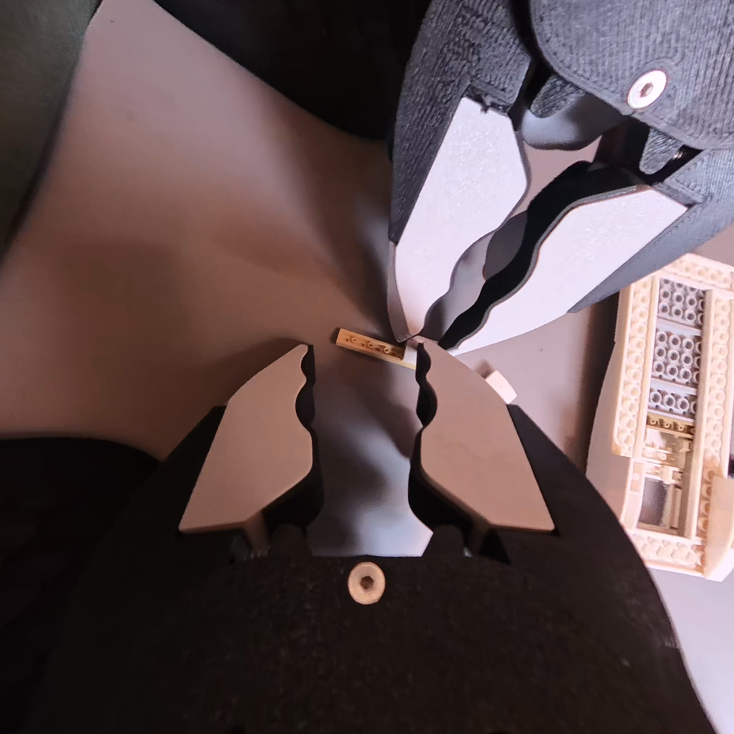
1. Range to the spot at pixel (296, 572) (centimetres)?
about 5.1 centimetres
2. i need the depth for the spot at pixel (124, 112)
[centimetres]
about 14.6 centimetres
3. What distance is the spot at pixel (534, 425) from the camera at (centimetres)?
about 8.5 centimetres
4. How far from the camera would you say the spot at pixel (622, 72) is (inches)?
about 2.4 inches
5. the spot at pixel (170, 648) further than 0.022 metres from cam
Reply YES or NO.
YES
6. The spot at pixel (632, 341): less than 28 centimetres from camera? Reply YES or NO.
YES
